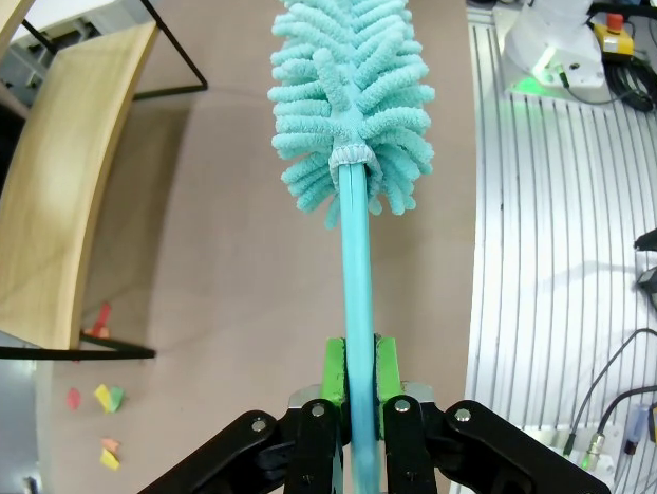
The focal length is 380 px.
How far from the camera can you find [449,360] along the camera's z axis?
410 mm

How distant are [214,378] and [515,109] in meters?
0.66

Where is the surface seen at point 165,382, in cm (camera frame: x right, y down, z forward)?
(-21.3, 17.5, 44.8)

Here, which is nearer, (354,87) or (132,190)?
(354,87)

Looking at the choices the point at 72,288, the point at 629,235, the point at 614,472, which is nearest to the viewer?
the point at 72,288

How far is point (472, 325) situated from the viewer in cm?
54.5

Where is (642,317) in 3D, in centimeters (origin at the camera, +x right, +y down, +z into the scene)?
(54.0, 12.1, 49.3)

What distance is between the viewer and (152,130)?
1.779 feet

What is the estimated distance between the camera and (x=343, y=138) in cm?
13.0

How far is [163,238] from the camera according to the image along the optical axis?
495mm

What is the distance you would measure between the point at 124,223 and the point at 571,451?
753mm

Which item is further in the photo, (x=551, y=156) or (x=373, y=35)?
(x=551, y=156)

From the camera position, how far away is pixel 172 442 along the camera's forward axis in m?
0.43

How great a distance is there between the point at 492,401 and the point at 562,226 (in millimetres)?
306

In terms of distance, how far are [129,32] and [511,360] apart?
0.71 meters

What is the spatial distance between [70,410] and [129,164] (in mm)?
397

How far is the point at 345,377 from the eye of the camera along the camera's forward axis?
12.5 cm

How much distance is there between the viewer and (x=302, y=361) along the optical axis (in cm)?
43.2

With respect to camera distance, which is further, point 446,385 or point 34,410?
point 34,410

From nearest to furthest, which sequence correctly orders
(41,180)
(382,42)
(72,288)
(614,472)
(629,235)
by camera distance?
(382,42) → (72,288) → (41,180) → (614,472) → (629,235)

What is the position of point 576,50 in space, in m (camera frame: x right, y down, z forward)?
(0.451, -0.362, 0.532)

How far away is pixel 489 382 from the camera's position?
1.711 ft

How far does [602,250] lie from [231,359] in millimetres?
604
